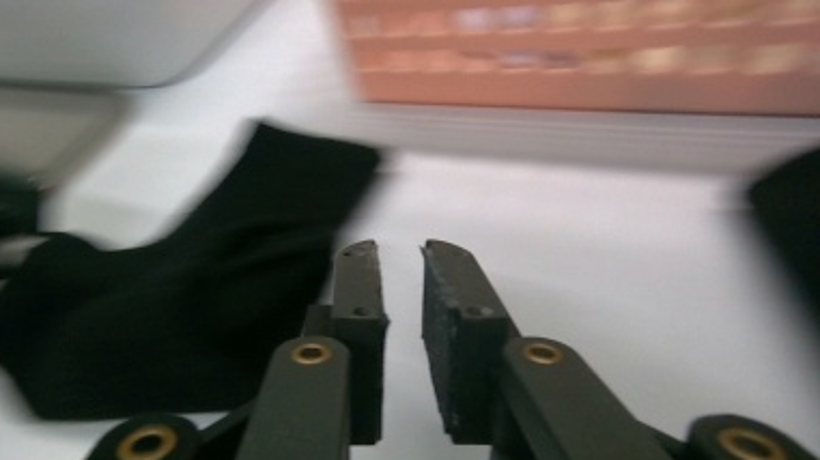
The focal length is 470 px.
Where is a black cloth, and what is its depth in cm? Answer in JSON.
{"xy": [128, 332], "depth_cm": 14.3}
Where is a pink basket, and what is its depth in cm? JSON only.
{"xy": [691, 56], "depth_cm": 14.8}
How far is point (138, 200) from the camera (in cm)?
21.4
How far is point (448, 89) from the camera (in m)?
0.192
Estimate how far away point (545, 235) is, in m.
0.148
